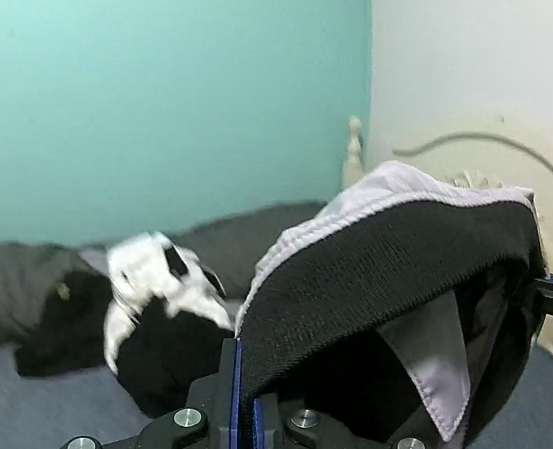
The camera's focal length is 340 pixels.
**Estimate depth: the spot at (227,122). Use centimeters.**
Its depth is about 128.4 centimeters.

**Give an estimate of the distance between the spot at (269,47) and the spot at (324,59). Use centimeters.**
Roughly 27.3 centimeters.

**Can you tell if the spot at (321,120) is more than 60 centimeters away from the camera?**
yep

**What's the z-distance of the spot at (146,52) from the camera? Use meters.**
Approximately 1.058 meters.

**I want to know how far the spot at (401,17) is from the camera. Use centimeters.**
It's 126.9 centimeters away.

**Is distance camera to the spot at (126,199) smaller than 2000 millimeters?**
yep

